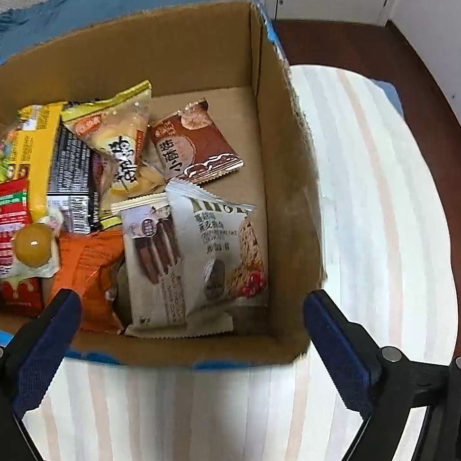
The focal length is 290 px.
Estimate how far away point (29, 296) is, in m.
0.239
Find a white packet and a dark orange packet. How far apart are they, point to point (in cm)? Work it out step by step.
White packet: pixel (223, 266), depth ≈ 17.7 cm
Dark orange packet: pixel (92, 260), depth ≈ 21.5 cm
Gap across the image ≈ 9.6 cm
Depth gap = 21.5 − 17.7 = 3.8 cm
Total distance = √(gap across the image² + depth gap²) = √(9.6² + 3.8²) = 10.3 cm
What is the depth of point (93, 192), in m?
0.256
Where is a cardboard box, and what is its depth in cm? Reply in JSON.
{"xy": [212, 50], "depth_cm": 23.2}
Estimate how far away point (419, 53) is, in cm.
119.2
